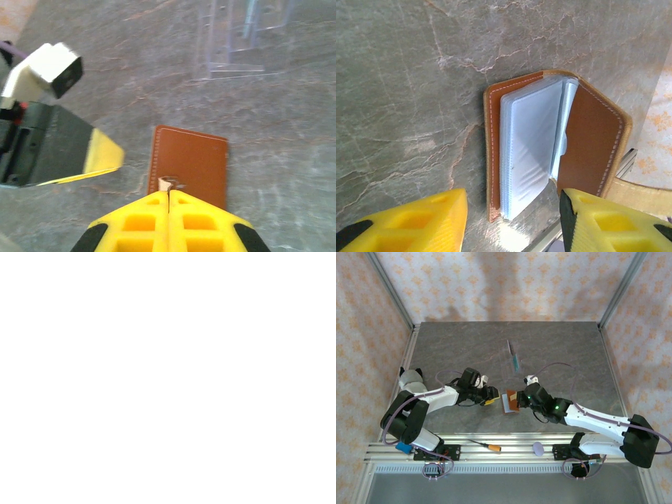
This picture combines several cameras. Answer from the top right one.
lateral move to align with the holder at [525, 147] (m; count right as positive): 0.008
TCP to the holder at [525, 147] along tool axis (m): 0.052
